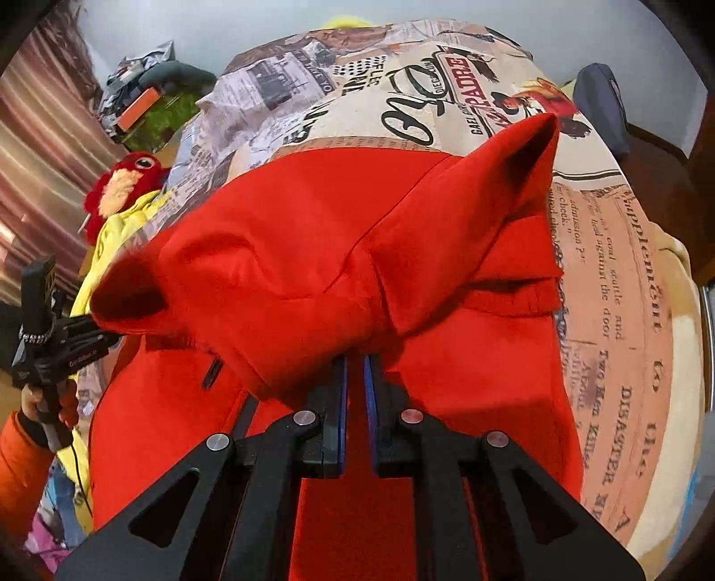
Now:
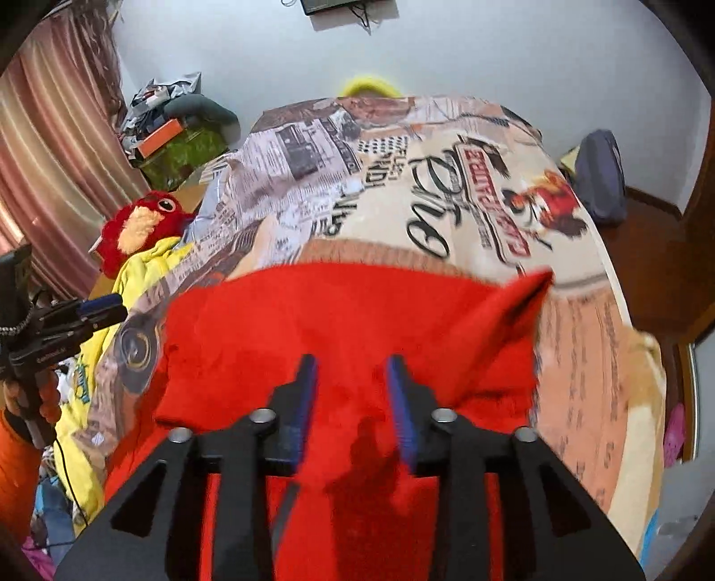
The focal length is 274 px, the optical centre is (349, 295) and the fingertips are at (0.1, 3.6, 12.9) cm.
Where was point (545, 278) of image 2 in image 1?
[550, 123]
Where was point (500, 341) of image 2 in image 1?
[505, 216]
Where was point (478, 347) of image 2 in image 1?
[471, 209]
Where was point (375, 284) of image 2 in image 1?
[341, 163]
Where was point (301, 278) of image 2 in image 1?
[264, 176]
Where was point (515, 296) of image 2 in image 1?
[510, 140]
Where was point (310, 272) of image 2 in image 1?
[273, 169]
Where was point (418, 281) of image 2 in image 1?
[393, 156]
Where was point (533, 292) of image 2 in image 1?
[535, 138]
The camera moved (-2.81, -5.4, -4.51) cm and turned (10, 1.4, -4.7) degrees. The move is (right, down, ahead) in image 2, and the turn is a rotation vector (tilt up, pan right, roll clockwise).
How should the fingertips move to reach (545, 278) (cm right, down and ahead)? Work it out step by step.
Match in image 1: (550, 123)
Lens distortion: too large to triangulate
Estimated depth ≈ 16.5 cm
Right of the camera ≈ 14.6 cm
Down from the camera ≈ -1.2 cm
Offset = (right, down, depth) − fingertips = (14.6, -1.2, 16.5) − (0.1, 3.6, 12.9) = (14.5, -4.8, 3.6) cm
Is that point where the fingertips would close? no
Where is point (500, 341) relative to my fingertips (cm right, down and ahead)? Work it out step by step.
Match in image 1: (505, 216)
Lens distortion: too large to triangulate
Estimated depth ≈ 19.6 cm
Right of the camera ≈ 12.3 cm
Down from the camera ≈ 3.7 cm
Offset = (right, down, depth) − fingertips = (12.3, 3.7, 19.6) − (0.1, 3.6, 12.9) = (12.2, 0.1, 6.7) cm
Is that point where the fingertips would close? no
